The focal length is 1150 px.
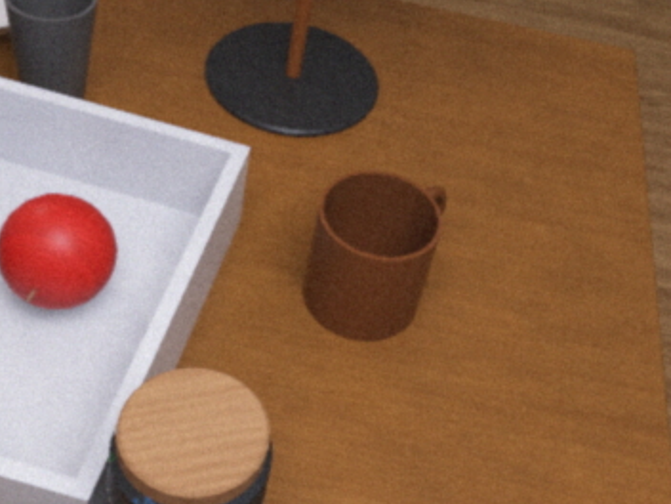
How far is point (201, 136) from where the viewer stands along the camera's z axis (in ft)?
2.710

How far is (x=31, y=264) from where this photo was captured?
74.0cm

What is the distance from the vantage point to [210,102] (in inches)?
38.11

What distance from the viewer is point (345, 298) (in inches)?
31.07

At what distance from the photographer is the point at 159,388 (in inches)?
23.39

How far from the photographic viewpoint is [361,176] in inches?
31.92

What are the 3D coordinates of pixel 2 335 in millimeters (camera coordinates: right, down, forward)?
(-220, 55, 772)

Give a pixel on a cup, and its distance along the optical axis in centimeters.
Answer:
(52,41), 85.8 centimeters

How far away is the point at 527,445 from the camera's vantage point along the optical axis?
0.778 metres

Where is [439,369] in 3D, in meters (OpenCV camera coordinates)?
(0.074, 0.082, 0.811)

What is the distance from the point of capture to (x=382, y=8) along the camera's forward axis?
1099mm
